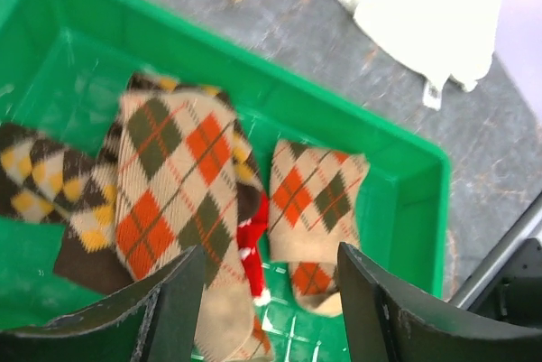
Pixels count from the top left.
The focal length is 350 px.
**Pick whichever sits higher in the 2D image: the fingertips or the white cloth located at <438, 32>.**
The white cloth located at <438, 32>

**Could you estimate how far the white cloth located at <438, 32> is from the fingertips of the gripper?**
Roughly 40.1 centimetres

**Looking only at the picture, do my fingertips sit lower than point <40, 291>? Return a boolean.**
False

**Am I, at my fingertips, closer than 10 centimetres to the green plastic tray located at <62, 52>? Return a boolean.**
False

